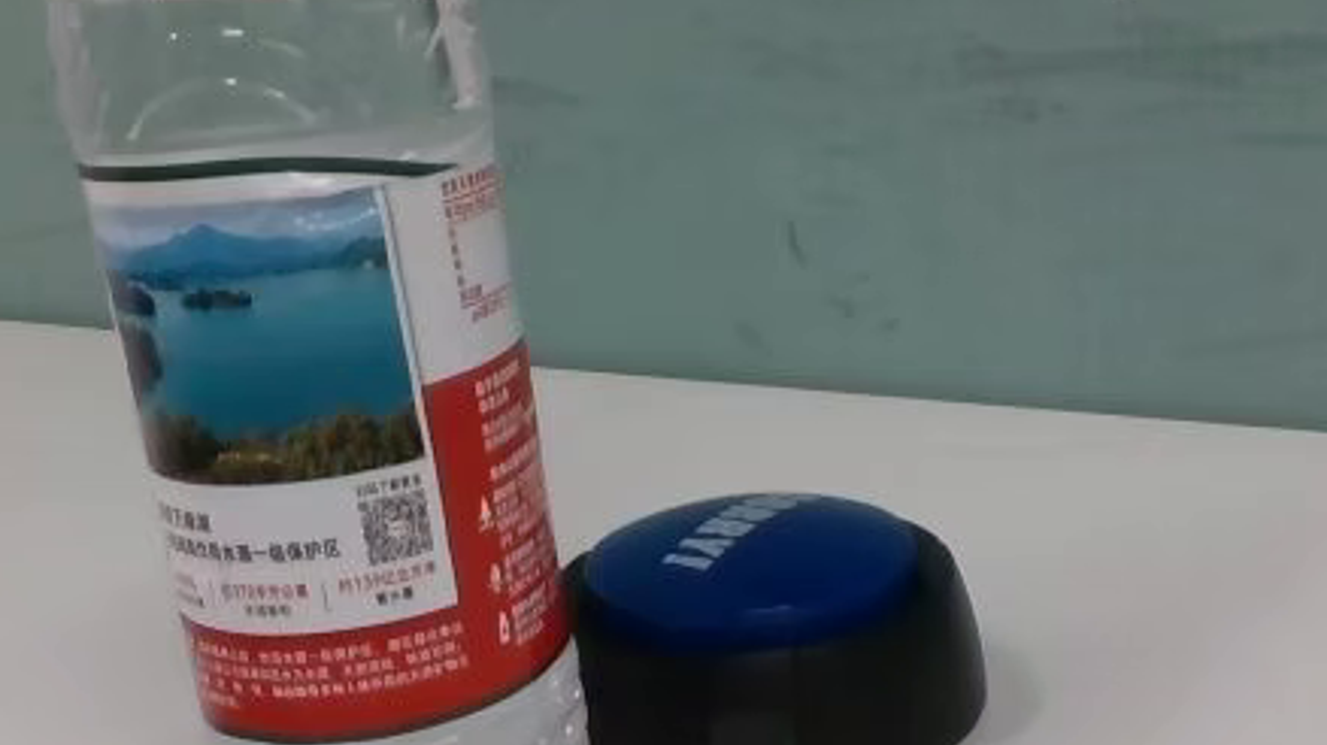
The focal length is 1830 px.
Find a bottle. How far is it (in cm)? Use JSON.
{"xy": [262, 22], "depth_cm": 25.8}
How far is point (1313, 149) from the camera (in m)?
0.479
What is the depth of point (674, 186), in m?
0.598
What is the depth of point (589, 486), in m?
0.525
